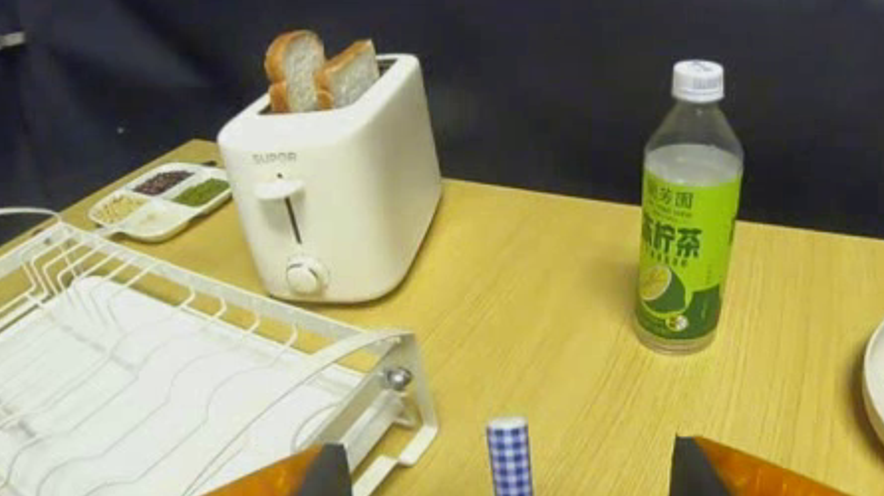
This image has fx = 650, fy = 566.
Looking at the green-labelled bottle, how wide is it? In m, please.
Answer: 0.054m
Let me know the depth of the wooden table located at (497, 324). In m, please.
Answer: 0.447m
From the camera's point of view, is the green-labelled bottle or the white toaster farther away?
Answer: the white toaster
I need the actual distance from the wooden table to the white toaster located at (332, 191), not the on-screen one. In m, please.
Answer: 0.155m
